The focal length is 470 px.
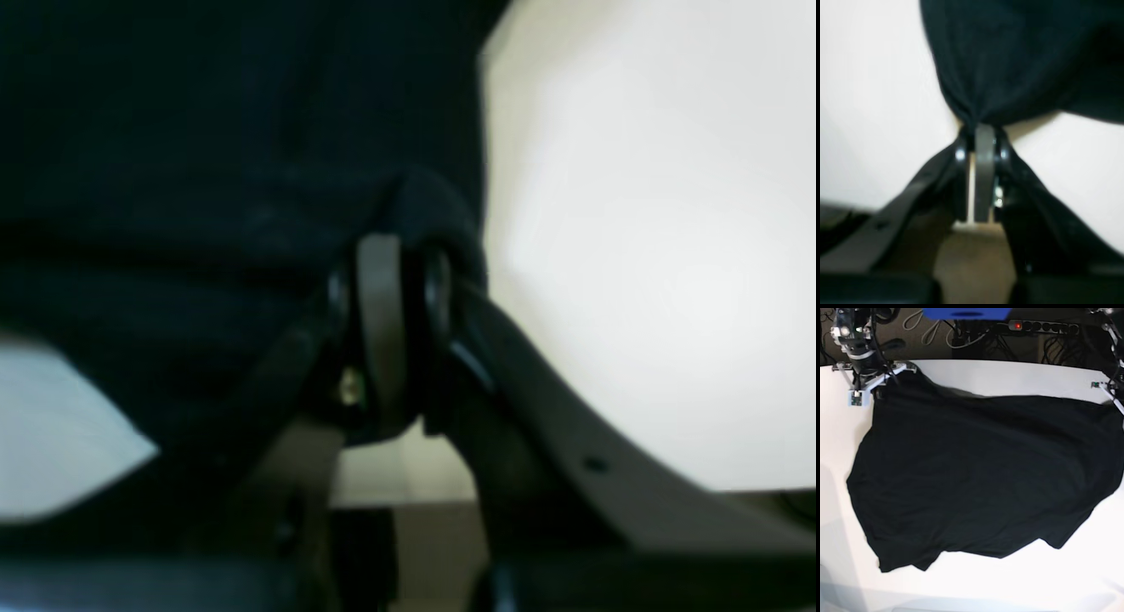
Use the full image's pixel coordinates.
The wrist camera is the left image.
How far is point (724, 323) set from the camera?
15.9 cm

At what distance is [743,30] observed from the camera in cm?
15.9

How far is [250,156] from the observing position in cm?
14.6

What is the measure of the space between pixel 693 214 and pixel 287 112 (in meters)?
0.140

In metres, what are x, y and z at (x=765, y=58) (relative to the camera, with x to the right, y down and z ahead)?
(0.123, -0.085, 0.159)

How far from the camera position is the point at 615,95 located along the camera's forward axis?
161 mm

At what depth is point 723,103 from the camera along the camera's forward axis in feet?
0.524

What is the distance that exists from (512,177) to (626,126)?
0.042 metres

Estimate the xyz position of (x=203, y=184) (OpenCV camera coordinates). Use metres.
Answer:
(-0.064, -0.038, 0.145)

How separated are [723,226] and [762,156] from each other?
2.8cm

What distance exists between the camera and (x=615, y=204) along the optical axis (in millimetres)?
161

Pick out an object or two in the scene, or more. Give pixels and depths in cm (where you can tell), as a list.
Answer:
- table (709, 256): 16.0 cm
- t-shirt (116, 169)

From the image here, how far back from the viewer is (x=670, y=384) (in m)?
0.158

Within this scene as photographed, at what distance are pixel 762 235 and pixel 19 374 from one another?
26.4 cm

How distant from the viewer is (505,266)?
16.3cm
